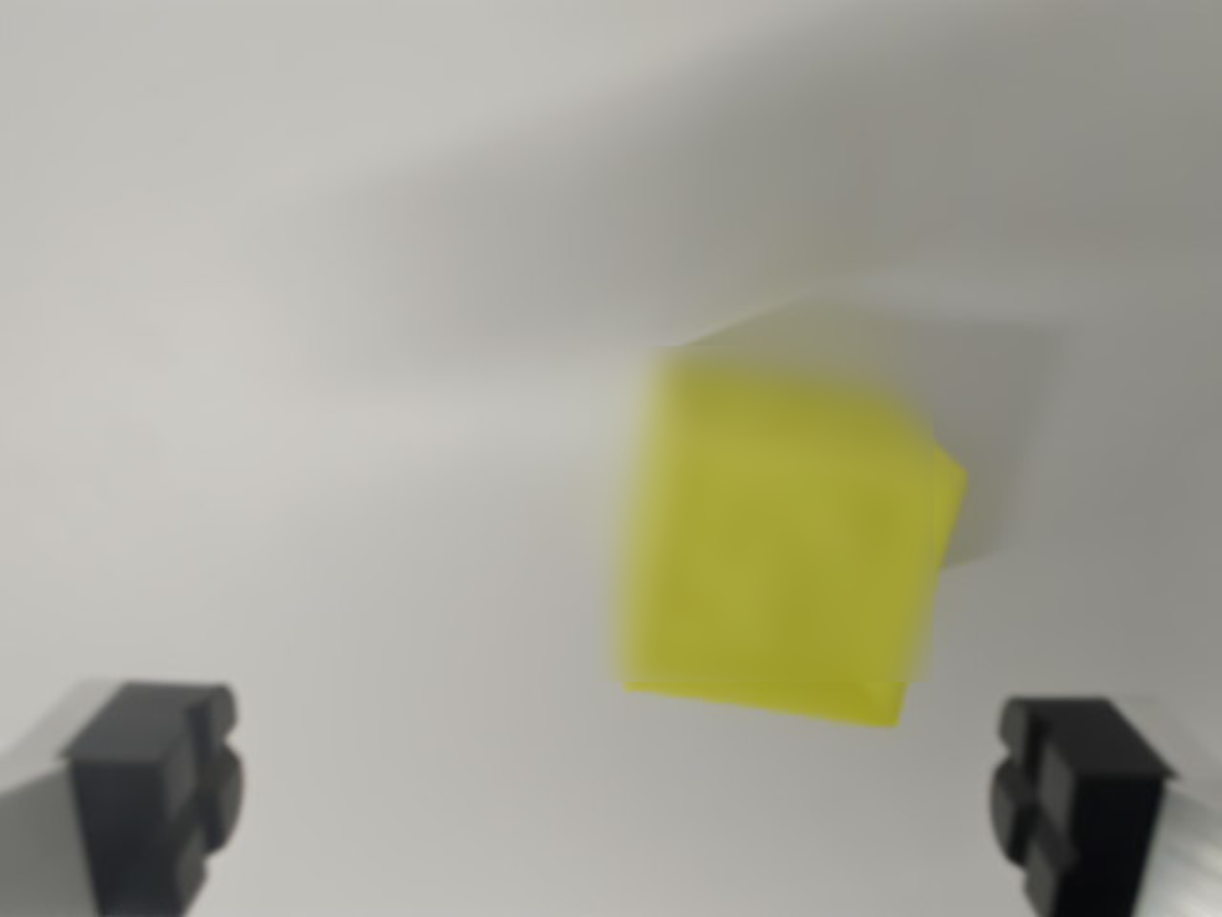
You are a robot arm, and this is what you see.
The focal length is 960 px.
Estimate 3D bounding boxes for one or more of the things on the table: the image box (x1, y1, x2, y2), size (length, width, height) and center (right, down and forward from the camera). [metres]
1. yellow cube: [621, 352, 966, 726]; [0.055, 0.055, 0.056]; [0.032, 0.013, 0.204] m

